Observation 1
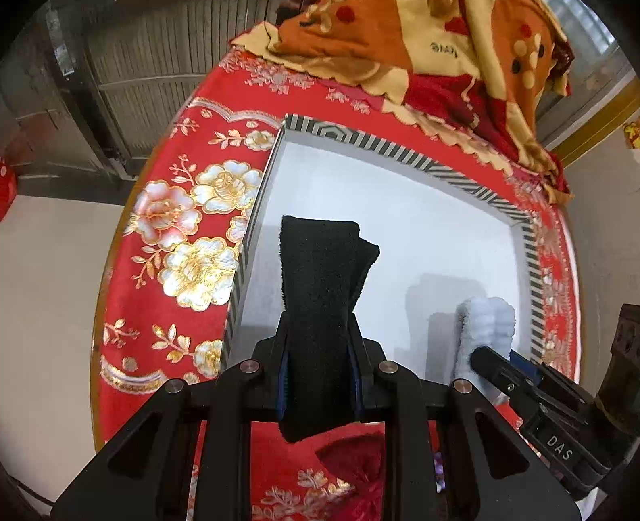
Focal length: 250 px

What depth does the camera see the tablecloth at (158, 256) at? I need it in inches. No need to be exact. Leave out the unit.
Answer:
6
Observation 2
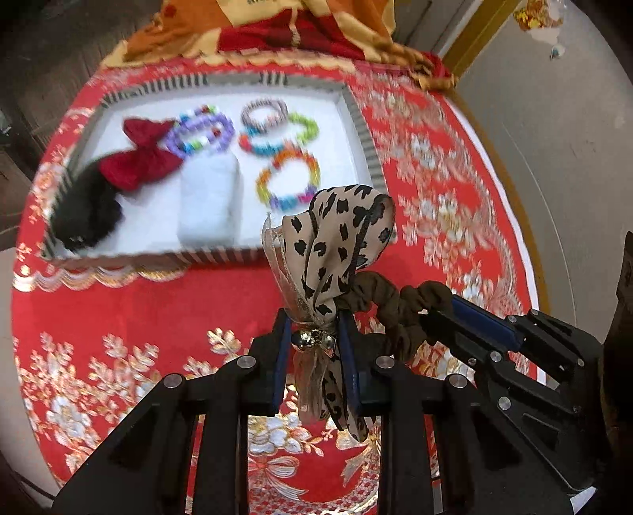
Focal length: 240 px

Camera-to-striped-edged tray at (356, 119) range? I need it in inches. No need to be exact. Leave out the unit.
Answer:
10
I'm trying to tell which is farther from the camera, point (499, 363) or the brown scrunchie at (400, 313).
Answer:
brown scrunchie at (400, 313)
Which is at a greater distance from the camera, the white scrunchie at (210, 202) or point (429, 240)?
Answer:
point (429, 240)
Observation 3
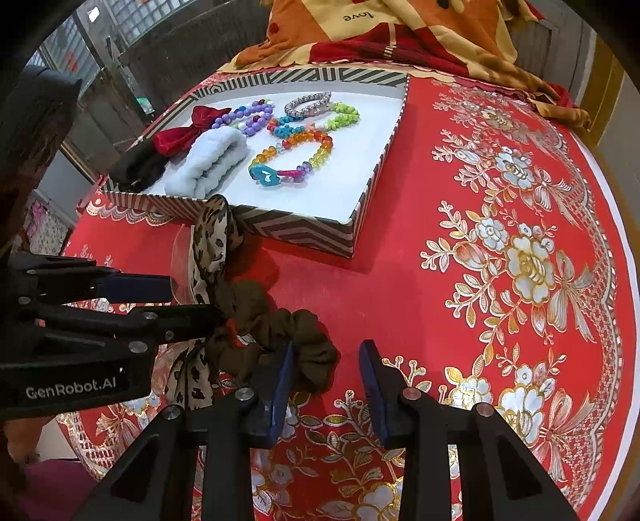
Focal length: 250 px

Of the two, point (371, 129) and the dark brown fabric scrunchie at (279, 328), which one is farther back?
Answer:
point (371, 129)
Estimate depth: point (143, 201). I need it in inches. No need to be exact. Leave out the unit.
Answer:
7
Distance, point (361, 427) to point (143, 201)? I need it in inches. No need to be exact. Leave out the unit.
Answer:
10
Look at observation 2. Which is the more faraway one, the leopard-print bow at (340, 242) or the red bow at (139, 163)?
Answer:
red bow
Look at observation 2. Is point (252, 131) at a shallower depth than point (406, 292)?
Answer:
no
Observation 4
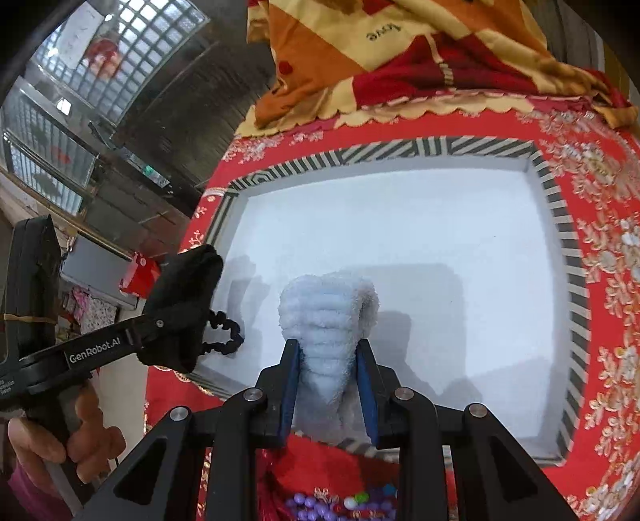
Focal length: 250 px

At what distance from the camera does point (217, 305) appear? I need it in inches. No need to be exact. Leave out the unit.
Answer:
10
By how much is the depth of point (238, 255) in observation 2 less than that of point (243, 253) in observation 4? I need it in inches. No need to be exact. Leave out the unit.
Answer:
3
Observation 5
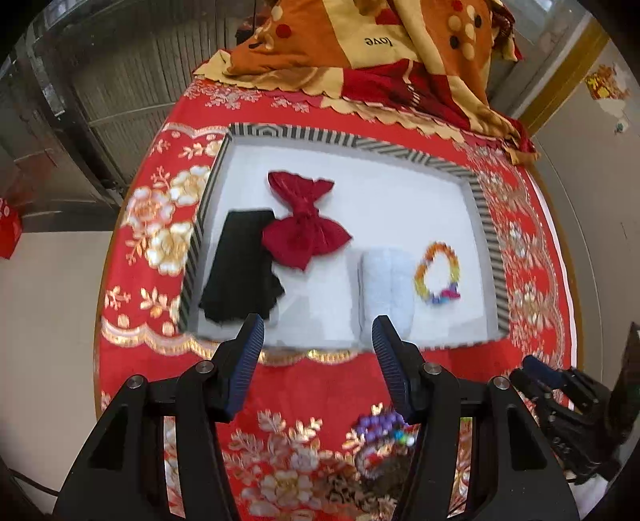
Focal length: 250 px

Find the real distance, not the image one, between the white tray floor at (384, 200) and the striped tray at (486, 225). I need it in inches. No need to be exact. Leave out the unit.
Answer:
6
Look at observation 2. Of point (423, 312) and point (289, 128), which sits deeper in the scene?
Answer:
point (289, 128)
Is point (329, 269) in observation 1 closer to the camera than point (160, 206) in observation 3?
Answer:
yes
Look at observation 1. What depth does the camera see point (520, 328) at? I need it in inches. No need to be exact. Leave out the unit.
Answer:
9
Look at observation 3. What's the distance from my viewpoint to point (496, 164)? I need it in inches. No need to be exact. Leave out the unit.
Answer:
7
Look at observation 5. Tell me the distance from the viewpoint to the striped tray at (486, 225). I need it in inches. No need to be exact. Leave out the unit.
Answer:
10
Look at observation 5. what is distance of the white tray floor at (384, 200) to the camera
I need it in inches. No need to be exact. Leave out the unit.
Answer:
11
